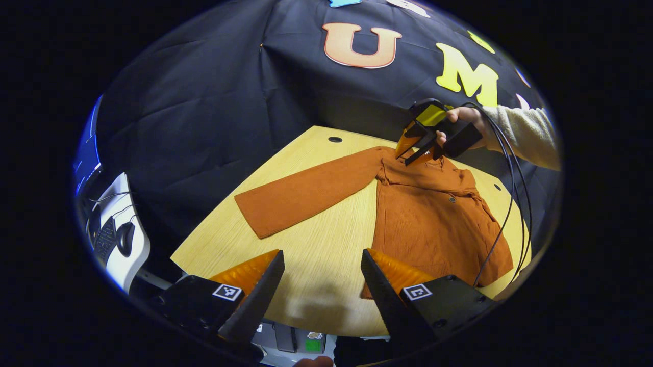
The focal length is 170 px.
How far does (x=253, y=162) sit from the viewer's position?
735 mm

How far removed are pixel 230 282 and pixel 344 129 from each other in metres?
0.733

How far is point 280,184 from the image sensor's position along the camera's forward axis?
338 mm

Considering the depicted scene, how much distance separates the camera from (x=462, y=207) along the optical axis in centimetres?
31.2

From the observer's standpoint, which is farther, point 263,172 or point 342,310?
point 263,172

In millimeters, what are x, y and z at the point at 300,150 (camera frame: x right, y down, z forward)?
(-83, -134, 498)

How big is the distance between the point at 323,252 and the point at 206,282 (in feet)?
0.594

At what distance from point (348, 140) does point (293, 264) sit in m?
0.536

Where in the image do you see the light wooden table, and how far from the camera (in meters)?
(327,153), 0.490 meters

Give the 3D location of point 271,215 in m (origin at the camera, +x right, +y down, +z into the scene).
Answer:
(-0.095, 0.054, 0.264)

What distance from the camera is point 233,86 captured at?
1.551 ft

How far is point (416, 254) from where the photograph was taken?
0.717 feet

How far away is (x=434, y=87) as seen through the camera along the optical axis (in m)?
0.396

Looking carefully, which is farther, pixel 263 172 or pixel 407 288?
pixel 263 172

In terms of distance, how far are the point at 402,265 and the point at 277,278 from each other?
0.333ft

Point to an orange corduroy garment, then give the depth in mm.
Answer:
[433,229], 263 mm

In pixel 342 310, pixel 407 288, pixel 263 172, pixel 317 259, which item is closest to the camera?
pixel 407 288

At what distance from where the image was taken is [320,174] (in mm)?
385

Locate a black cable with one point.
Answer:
[510, 194]

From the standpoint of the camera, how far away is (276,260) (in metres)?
0.119
